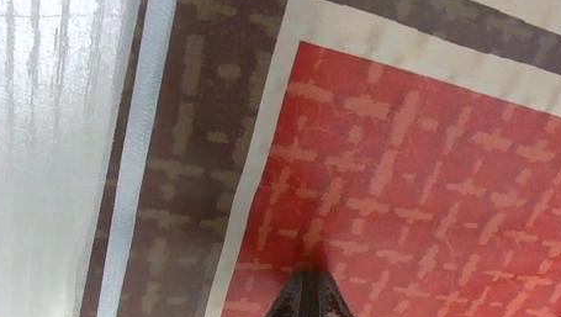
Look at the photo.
**Question:** Please tell me the depth of point x=201, y=79 as seen from the camera.
**Answer:** 11.5cm

**Question:** Depth of point x=216, y=312 from the viewer?
**Answer:** 14.8cm

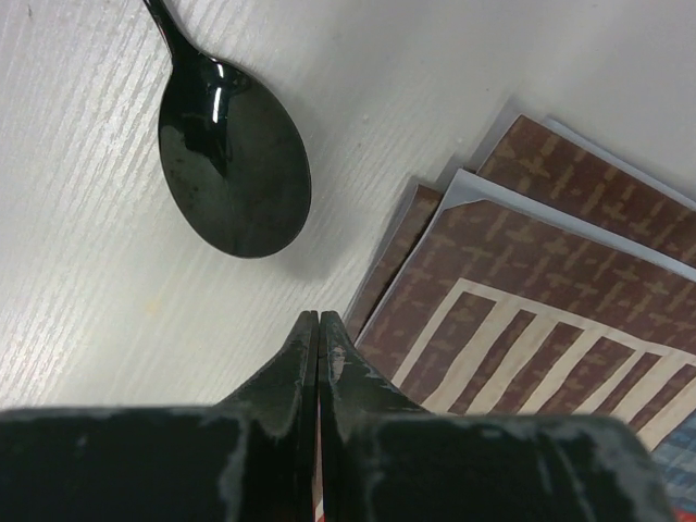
**Question:** Please tell me the depth of point x=406, y=274 as seen from the camera.
**Answer:** 16.1cm

**Question:** Depth of point x=606, y=233 from the viewer?
**Answer:** 16.2cm

